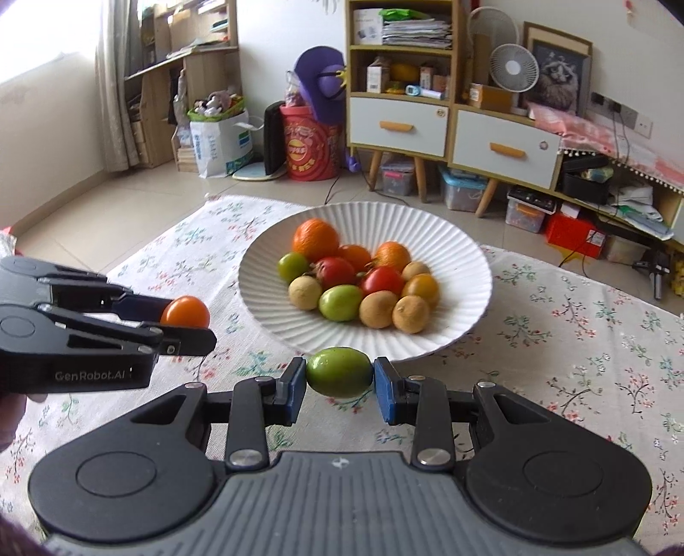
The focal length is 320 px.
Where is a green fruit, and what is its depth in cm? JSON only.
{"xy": [339, 371], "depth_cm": 13.1}
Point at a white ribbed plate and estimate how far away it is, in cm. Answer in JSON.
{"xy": [448, 239], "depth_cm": 28.2}
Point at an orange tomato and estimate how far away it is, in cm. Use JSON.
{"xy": [184, 312], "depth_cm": 17.6}
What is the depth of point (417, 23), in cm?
71.2
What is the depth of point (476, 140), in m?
0.882
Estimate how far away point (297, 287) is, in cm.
23.3
